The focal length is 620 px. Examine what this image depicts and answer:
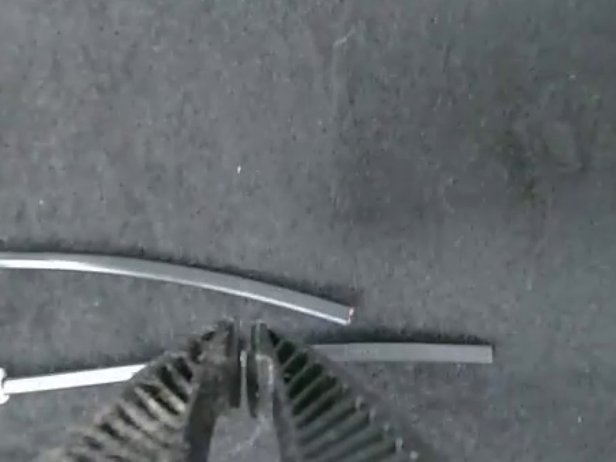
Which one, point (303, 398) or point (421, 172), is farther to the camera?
point (421, 172)

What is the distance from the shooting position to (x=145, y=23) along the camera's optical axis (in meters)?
0.141

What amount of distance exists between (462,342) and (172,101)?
0.304ft

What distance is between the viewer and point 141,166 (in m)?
0.149

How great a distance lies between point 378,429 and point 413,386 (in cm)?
6.7

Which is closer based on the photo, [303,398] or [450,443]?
[303,398]

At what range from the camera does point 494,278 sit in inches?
6.02

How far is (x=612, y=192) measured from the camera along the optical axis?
0.147 m

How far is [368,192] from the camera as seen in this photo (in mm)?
149

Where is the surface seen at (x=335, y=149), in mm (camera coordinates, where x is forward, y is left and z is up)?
(147, -6, 19)

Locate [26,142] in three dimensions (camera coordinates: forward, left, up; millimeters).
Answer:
(148, 68, 21)

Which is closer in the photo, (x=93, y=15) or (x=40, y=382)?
(x=93, y=15)

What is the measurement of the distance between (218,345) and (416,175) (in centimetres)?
6.2

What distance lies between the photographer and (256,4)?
14.0cm

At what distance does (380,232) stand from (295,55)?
0.151ft

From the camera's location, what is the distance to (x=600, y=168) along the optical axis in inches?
5.74

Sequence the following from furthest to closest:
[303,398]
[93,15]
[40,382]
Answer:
[40,382] → [93,15] → [303,398]

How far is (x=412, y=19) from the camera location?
13.9 cm

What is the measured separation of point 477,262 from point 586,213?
0.087 feet

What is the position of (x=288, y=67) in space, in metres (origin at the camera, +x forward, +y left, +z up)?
(0.143, 0.005, 0.037)

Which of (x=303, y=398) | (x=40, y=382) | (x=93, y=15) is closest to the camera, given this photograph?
(x=303, y=398)

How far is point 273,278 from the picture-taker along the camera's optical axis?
0.508 ft
